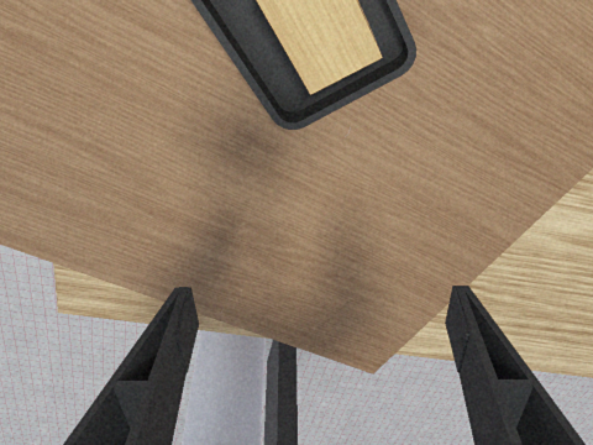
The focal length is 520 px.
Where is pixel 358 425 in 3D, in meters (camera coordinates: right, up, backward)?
(0.263, -0.854, -2.170)

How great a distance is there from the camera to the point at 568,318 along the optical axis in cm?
46.6

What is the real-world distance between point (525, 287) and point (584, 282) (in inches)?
2.01

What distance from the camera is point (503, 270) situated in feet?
1.401

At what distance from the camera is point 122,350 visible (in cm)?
183.8

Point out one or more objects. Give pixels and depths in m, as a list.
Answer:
- tray [279, 73]: 0.315 m
- block [323, 37]: 0.257 m

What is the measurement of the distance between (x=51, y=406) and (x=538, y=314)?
2057 millimetres

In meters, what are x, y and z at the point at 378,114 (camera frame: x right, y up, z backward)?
(0.054, 0.071, -0.336)

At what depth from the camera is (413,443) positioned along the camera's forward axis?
7.433ft

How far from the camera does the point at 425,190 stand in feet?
1.226

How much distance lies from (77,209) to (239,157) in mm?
127

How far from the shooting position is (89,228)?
391 millimetres

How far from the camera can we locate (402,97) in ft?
1.078

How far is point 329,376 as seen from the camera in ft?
6.410

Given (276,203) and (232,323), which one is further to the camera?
(232,323)

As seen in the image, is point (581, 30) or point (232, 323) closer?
point (581, 30)

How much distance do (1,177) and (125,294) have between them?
13.2 centimetres
